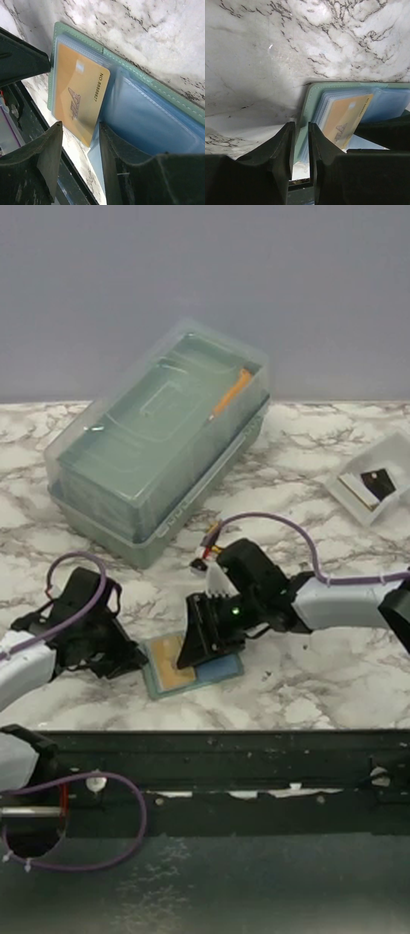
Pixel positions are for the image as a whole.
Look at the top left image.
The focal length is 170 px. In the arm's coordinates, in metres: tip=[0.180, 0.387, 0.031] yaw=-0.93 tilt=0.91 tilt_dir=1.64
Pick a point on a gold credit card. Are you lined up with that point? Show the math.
Gold credit card: at (77, 98)
Going straight down, the gripper lands at: (85, 123)
Offset right in the image ≈ -0.008 m
Offset up in the image ≈ 0.022 m
Image right, in the arm's axes = (cos(yaw), sin(yaw)) = (cos(-0.93), sin(-0.93)) = (0.598, -0.802)
Image up, in the arm's axes = (-sin(yaw), cos(yaw)) = (0.802, 0.598)
Move = offset right × image right + offset up × image up = -0.008 × (0.598, -0.802) + 0.022 × (0.802, 0.598) = (0.013, 0.020) m
Goal = tip + move = (0.180, 0.387) + (0.013, 0.020) = (0.193, 0.407) m
Length of the move = √(0.013² + 0.020²) = 0.024 m
Lined up (within 0.02 m)? 0.024 ≥ 0.02, so no
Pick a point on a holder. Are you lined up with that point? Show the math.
Holder: at (162, 86)
Going straight down, the gripper lands at: (85, 123)
Offset right in the image ≈ 0.059 m
Offset up in the image ≈ 0.046 m
Image right, in the arm's axes = (cos(yaw), sin(yaw)) = (cos(-0.93), sin(-0.93)) = (0.598, -0.802)
Image up, in the arm's axes = (-sin(yaw), cos(yaw)) = (0.802, 0.598)
Move = offset right × image right + offset up × image up = 0.059 × (0.598, -0.802) + 0.046 × (0.802, 0.598) = (0.072, -0.020) m
Goal = tip + move = (0.180, 0.387) + (0.072, -0.020) = (0.252, 0.367) m
Length of the move = √(0.072² + (-0.020)²) = 0.075 m
Lined up (within 0.02 m)? 0.075 ≥ 0.02, so no
